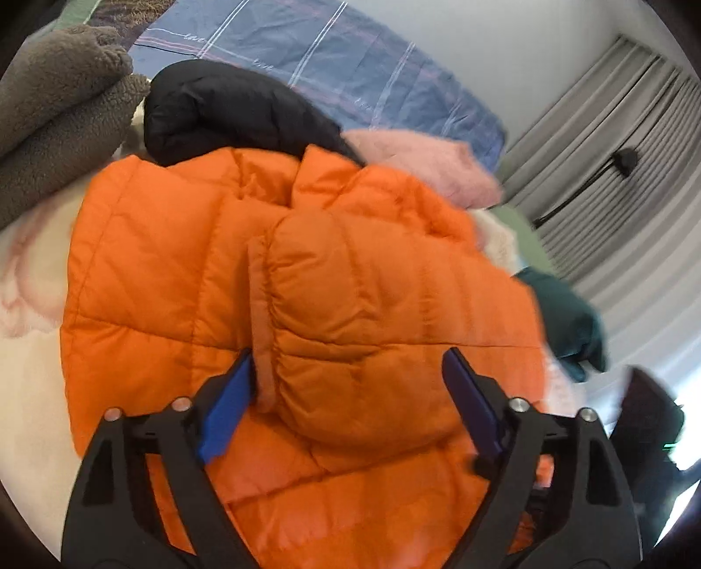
Report the depth value at the surface at column 349, row 107. Report lengths in meters.
About 0.760 meters.
Report the depth value at the surface at column 293, row 144. Report lengths in meters.
About 0.218 meters.
Report the depth value at the surface at column 457, row 229. Report lengths in meters.
About 0.278 meters.
Report the depth value at the surface at column 396, row 66. Report lengths in meters.
About 0.750 meters.
Report the depth value at the surface at column 330, row 83. Report lengths in meters.
About 0.702 meters.
Report the depth value at the surface at column 413, row 72. Report lengths in meters.
About 0.782 meters.
Give me the range from the camera to the surface at column 277, row 71. Report lengths in meters.
0.616 meters from the camera.
